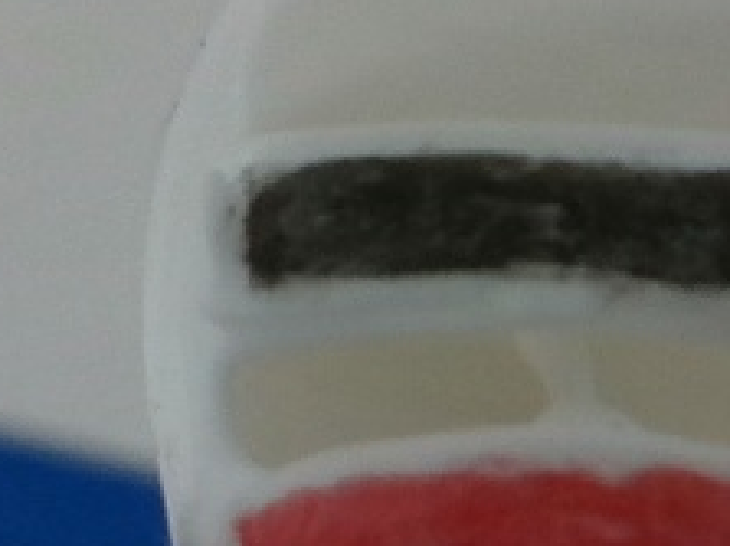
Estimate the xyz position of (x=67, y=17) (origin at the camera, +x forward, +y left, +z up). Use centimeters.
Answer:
(20.6, 4.1, 3.5)

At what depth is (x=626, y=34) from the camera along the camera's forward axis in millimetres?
108

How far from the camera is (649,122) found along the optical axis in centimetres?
10.2

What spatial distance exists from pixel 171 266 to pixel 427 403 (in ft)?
0.38

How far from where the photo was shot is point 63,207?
0.21m

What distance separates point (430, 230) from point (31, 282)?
0.412 feet

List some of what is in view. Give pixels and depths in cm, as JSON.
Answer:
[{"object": "white sneaker", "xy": [502, 387], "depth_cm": 9.6}]

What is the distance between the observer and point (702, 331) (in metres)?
0.10

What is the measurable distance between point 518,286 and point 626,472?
0.01 m

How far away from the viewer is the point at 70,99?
8.18 inches

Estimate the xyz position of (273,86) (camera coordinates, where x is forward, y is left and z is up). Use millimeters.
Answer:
(107, 7, 13)

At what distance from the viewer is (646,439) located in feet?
0.31

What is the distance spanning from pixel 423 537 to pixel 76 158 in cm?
12.8

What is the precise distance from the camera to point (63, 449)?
0.694 feet

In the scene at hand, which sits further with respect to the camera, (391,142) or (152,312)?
(152,312)

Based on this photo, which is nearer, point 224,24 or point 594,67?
point 594,67

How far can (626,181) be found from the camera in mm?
97
